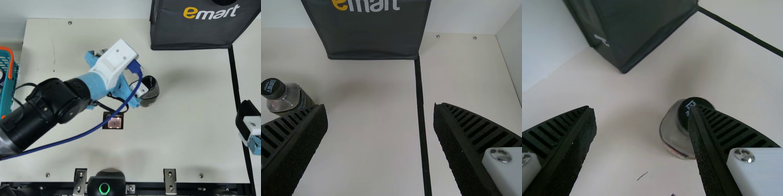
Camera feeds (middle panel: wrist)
The range from the camera to the upright bottle at [292, 98] is 13 inches.
The range from the camera to the surface at [410, 174] is 15 inches.
The range from the camera to the surface at [349, 85] is 19 inches.
